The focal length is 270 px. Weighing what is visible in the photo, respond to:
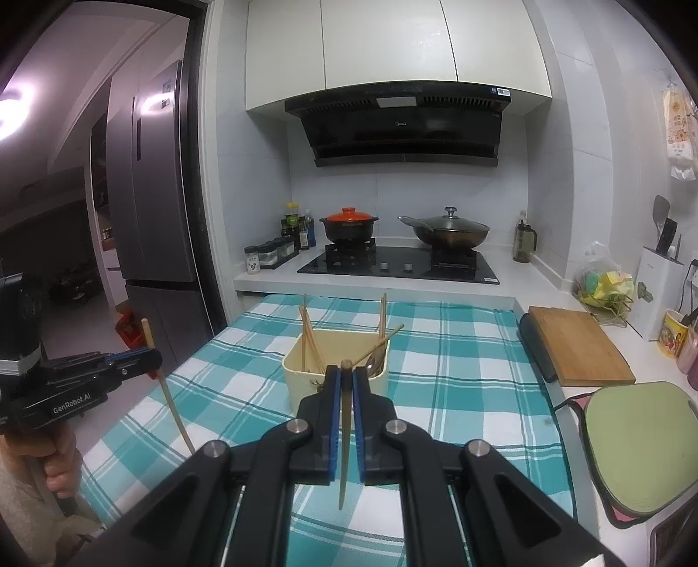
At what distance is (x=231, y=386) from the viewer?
1.728 ft

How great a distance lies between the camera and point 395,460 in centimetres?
6.7

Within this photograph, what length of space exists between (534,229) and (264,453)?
1335 millimetres

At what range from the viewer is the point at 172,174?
842 mm

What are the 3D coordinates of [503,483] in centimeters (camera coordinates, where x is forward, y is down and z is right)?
(5.0, 4.9, 4.3)

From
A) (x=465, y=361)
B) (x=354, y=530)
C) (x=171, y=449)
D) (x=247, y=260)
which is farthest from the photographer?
(x=247, y=260)

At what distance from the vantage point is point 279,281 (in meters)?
0.951

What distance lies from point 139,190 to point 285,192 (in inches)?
31.21

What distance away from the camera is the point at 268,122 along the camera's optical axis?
1.075m

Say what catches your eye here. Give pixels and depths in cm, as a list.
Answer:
- teal-and-white checked cloth (458, 349): 59.7 cm
- cream bin (301, 375): 38.5 cm

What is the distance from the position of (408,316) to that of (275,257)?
2.124 ft

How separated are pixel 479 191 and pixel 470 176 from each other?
0.274 feet

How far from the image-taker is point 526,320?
0.581m

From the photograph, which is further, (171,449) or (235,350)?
(235,350)

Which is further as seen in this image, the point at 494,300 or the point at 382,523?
the point at 494,300

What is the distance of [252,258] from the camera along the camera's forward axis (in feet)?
3.355

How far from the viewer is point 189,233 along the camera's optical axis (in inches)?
35.40

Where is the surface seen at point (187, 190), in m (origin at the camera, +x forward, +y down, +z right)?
(0.820, -0.417, -0.588)
